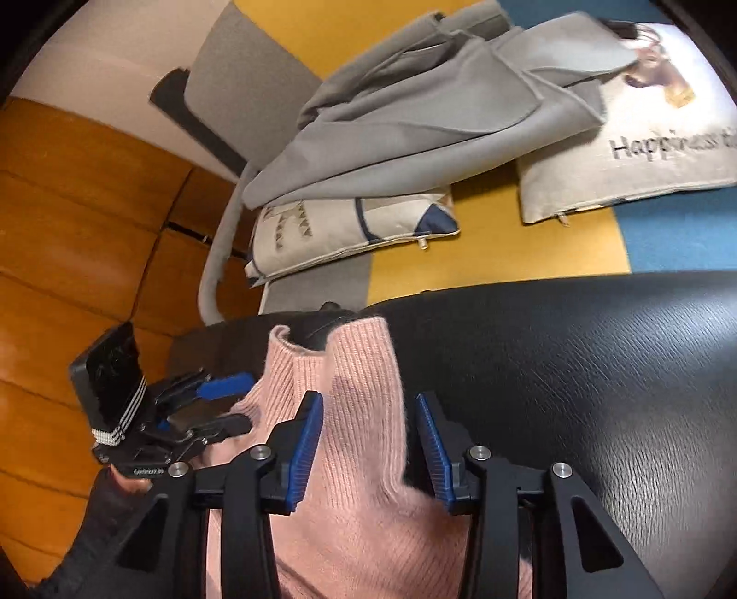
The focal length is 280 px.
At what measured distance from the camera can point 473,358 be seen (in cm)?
12.0

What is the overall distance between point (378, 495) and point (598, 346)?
0.113 metres

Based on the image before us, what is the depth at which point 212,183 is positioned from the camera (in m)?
1.051

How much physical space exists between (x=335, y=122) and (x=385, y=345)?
42.2 centimetres

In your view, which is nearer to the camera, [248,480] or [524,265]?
[248,480]

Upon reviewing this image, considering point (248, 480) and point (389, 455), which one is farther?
point (389, 455)

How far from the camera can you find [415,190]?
1.106 feet

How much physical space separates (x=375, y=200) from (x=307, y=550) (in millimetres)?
401

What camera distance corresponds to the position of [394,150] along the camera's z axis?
325 millimetres

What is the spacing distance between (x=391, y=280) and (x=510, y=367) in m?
0.334

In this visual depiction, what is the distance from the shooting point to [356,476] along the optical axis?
12.1cm

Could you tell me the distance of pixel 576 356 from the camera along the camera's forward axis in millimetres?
89

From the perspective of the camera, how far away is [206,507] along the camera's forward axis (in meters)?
0.058

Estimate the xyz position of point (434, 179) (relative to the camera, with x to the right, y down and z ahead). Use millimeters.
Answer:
(81, -176, 309)

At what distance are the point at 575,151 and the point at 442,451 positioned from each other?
33.3cm

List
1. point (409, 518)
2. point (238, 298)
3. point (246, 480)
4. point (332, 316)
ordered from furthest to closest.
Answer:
point (238, 298), point (332, 316), point (409, 518), point (246, 480)

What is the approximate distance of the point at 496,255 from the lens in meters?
0.330

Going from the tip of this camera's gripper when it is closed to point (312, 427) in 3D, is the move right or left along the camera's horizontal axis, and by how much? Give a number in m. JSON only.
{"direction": "left", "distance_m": 0.021}

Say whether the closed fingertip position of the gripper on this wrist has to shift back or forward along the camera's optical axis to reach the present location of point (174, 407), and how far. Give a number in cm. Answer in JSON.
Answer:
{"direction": "forward", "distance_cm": 7.5}

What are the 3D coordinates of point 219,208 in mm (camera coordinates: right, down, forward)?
(-676, -519, 1083)

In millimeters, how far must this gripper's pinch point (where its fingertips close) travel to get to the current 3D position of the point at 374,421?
10

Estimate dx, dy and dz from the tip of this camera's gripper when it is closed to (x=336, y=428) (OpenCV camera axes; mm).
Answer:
(-16, 15, 3)

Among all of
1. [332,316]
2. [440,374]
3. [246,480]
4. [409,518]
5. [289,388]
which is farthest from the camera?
[332,316]

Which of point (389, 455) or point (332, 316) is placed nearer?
point (389, 455)

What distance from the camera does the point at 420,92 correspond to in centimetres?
30.3

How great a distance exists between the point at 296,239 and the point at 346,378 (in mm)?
391

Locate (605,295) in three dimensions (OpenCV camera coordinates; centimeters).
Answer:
(10.0, -1.2, 8.9)
